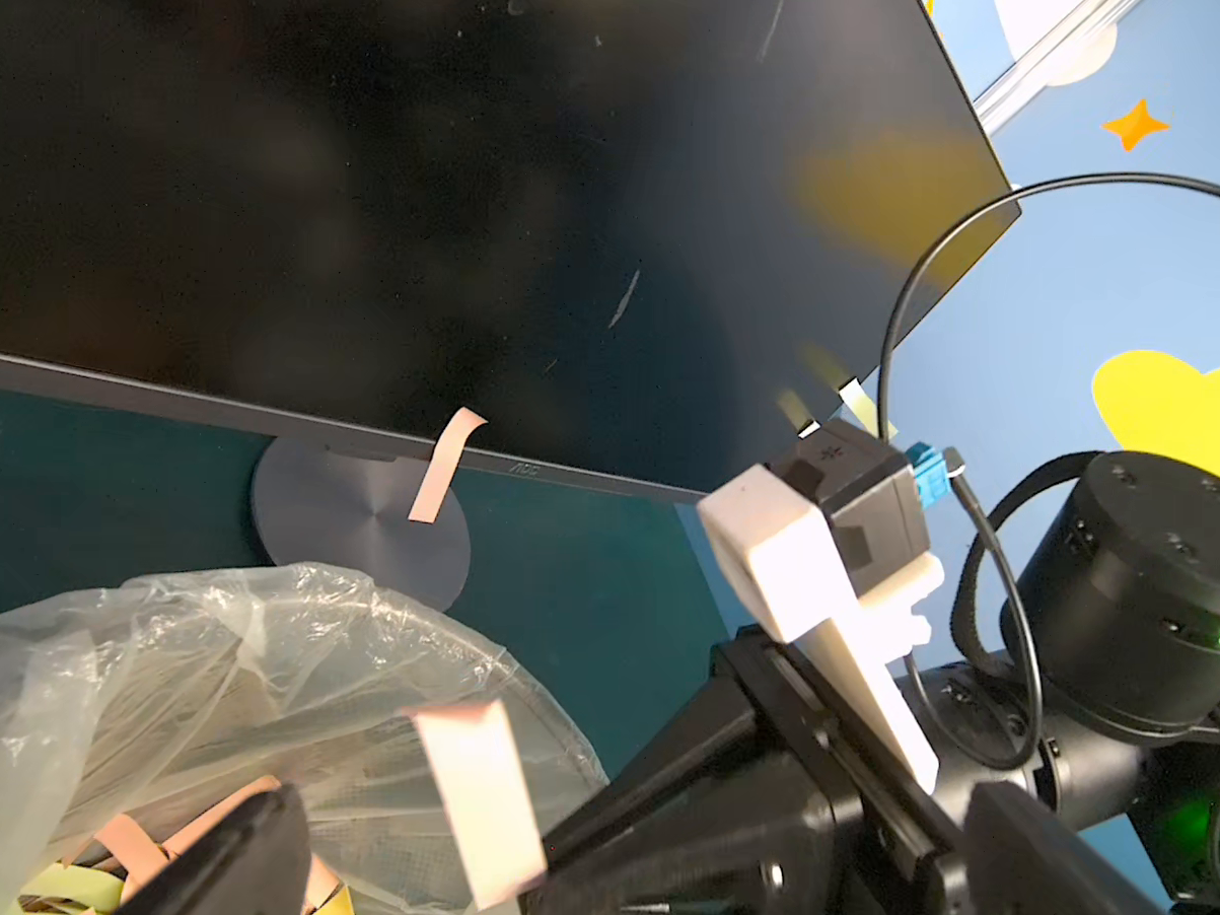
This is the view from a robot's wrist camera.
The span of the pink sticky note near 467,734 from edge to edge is 1.8 cm.
